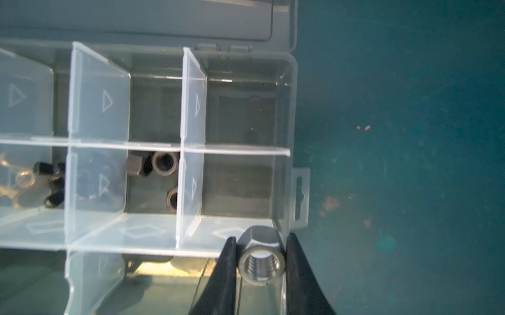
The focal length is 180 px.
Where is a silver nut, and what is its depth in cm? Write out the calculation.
Position in the image: (260, 247)
Edges: (237, 255), (285, 255)
Apparent size = 285 - 237 = 48 px
Physical size ≈ 2.1 cm
Distance = focal length · physical size / apparent size = 180 · 2.1 / 48 = 7.9 cm
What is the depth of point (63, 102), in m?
0.17
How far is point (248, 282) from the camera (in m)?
0.07
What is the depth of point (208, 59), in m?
0.14
